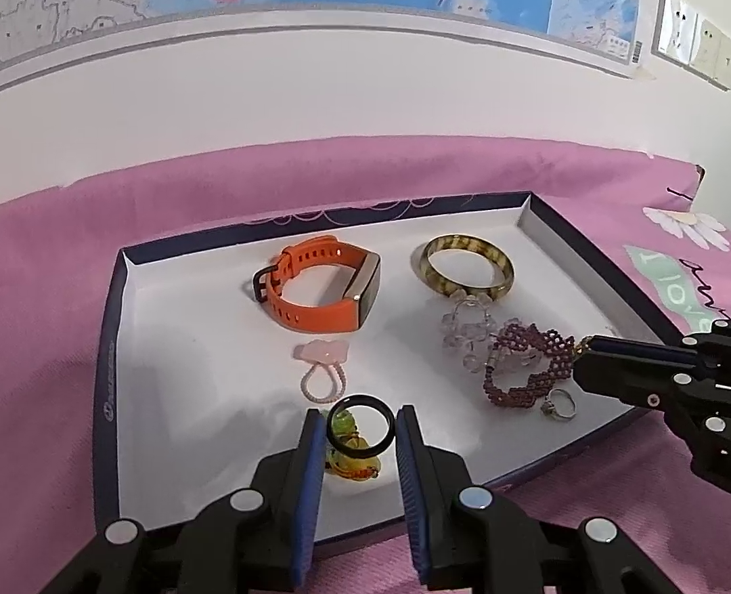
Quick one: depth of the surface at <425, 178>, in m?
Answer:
I'd estimate 0.351 metres.
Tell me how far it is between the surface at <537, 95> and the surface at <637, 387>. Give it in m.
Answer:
Roughly 0.335 metres in a straight line.
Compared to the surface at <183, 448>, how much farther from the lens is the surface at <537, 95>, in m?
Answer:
Depth difference is 0.197 metres.
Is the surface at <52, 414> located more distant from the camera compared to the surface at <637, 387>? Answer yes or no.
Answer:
Yes.
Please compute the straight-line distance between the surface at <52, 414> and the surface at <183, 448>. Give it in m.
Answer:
0.080 metres or so.
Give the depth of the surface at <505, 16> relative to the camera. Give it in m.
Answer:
It's about 0.295 metres away.
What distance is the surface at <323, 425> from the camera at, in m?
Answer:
0.117 metres.
